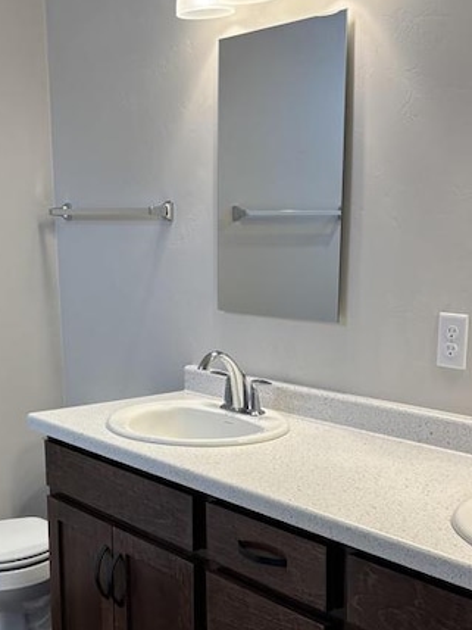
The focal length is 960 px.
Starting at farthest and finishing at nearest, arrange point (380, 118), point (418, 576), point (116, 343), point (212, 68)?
1. point (116, 343)
2. point (212, 68)
3. point (380, 118)
4. point (418, 576)

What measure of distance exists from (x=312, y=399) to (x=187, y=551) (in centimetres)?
56

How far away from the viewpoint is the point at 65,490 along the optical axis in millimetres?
2383

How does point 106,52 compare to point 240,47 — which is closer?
point 240,47

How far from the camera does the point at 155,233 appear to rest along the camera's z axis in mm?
2912

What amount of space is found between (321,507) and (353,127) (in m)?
0.98

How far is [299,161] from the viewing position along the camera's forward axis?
94.7 inches

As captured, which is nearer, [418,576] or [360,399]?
[418,576]

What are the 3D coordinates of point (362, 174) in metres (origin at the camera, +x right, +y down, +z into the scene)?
(0.29, -0.32, 2.27)

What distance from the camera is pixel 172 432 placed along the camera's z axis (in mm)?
2538

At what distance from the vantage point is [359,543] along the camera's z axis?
5.19 ft

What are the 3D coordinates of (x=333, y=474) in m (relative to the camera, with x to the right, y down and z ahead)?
(0.19, 0.32, 1.90)

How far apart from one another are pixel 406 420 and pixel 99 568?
816 mm

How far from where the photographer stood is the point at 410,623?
1.52m

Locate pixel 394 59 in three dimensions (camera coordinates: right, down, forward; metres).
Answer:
(0.34, -0.54, 2.18)

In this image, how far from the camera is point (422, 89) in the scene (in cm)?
212

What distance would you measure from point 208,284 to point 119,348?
19.9 inches

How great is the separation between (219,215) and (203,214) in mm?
90

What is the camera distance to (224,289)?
8.73 feet

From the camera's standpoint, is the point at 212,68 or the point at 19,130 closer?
the point at 212,68

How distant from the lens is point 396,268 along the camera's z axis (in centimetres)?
221

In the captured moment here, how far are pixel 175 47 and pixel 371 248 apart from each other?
2.99ft

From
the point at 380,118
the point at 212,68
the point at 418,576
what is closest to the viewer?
the point at 418,576
